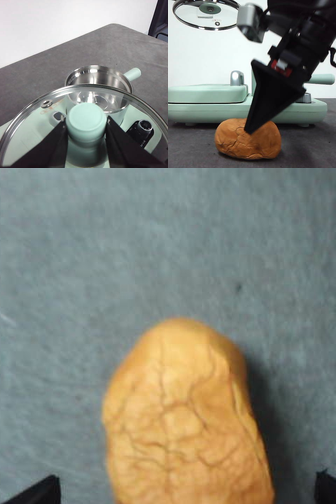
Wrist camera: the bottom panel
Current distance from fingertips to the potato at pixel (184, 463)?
0.9 centimetres
